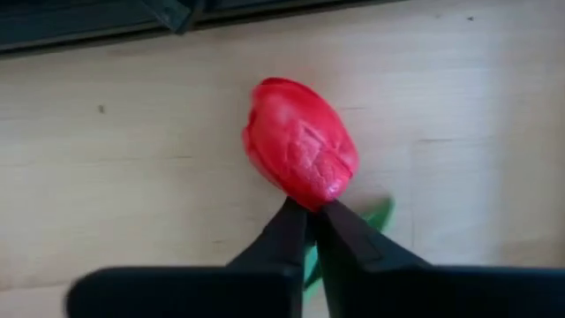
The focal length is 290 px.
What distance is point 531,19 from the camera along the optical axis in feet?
0.355

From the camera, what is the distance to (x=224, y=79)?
4.63 inches

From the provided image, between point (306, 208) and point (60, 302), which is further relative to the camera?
point (60, 302)

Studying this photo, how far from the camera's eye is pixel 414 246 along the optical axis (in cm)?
12.7

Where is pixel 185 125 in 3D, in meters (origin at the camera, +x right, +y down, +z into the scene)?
(-0.040, -0.013, 0.122)

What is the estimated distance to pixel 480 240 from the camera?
0.412 feet

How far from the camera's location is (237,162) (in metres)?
0.124

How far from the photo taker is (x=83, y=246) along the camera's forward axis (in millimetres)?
137

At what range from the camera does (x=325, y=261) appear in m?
0.085

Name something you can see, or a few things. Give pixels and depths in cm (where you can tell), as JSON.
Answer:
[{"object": "stem", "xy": [311, 259]}, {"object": "green leaf", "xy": [380, 216], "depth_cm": 12.5}, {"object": "red tulip", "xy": [300, 155], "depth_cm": 9.5}]

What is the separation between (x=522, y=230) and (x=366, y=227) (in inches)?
3.80

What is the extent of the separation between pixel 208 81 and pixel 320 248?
78 mm

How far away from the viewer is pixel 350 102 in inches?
4.61

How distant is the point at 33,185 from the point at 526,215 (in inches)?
8.68

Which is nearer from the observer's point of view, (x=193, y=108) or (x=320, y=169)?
(x=320, y=169)

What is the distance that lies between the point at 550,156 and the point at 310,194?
10.4 centimetres

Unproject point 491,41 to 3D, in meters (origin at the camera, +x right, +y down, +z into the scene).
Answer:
(0.081, -0.045, 0.110)

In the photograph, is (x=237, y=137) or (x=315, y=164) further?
(x=237, y=137)
